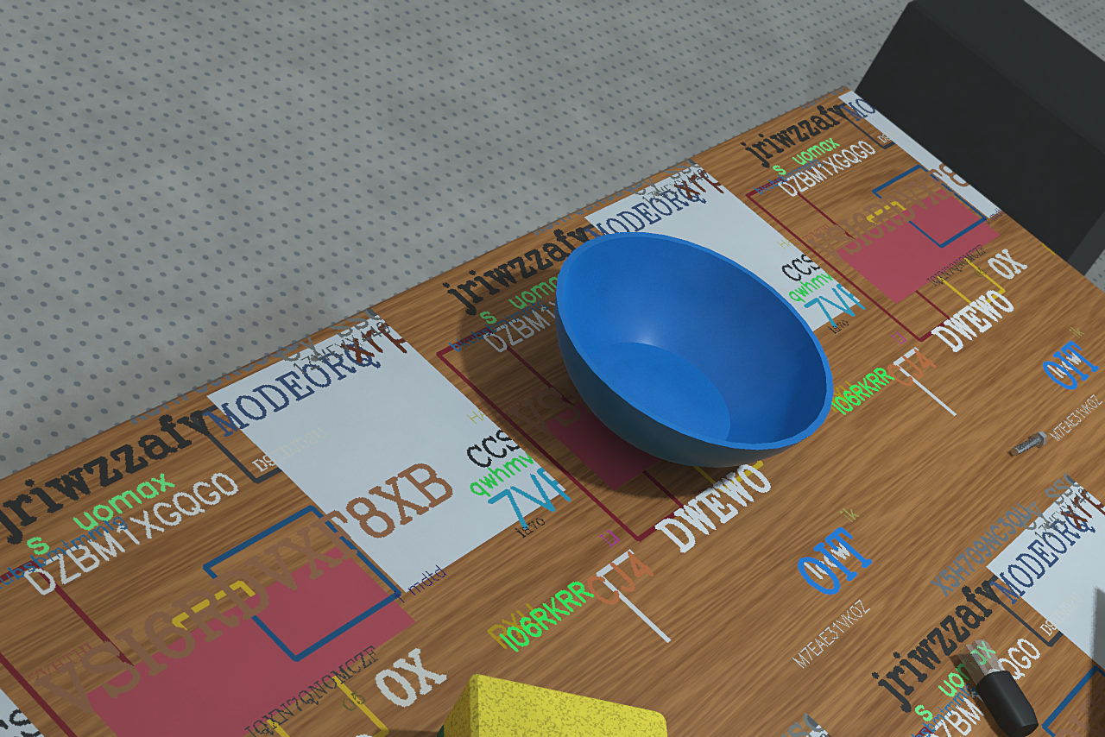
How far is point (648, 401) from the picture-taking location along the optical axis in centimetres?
78.9

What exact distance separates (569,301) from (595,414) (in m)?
0.05

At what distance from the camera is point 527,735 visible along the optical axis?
1.973 feet

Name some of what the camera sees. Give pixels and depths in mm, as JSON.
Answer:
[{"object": "plug", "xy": [999, 689], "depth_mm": 737}]

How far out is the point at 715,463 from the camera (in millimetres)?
744

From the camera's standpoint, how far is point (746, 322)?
0.82 metres

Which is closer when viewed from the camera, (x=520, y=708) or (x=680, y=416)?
(x=520, y=708)

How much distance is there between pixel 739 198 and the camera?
932mm

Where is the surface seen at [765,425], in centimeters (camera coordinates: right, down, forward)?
(8.7, 2.3, 79.0)

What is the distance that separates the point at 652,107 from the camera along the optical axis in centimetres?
216.9

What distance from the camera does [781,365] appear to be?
80.6cm

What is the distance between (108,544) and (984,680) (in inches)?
13.18

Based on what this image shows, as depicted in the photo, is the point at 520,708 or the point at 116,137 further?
the point at 116,137

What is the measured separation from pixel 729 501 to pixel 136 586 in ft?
0.82

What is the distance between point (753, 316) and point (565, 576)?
0.17m

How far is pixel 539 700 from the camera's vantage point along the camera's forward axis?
61.3 cm

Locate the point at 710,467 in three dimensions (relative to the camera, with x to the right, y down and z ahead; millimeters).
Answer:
(62, 39, 754)

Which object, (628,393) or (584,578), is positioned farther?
(628,393)
